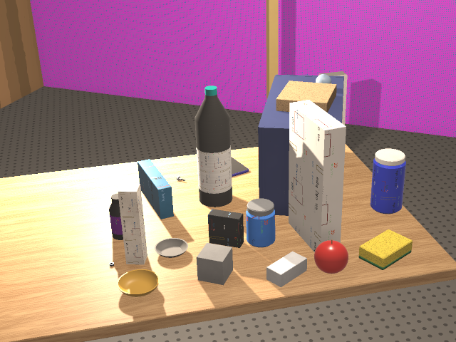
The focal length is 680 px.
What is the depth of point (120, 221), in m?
1.612
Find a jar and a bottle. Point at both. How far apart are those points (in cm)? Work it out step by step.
Jar: pixel (260, 222), depth ~ 154.8 cm
Bottle: pixel (214, 151), depth ~ 169.2 cm
Offset across the image ~ 19.9 cm
Depth offset = 169.2 - 154.8 = 14.4 cm
Straight-line distance = sqrt(offset across the image**2 + depth offset**2) = sqrt(19.9**2 + 14.4**2) = 24.6 cm
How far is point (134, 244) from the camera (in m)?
1.514
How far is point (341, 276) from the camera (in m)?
1.474
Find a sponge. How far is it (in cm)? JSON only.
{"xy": [385, 249], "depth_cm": 150.2}
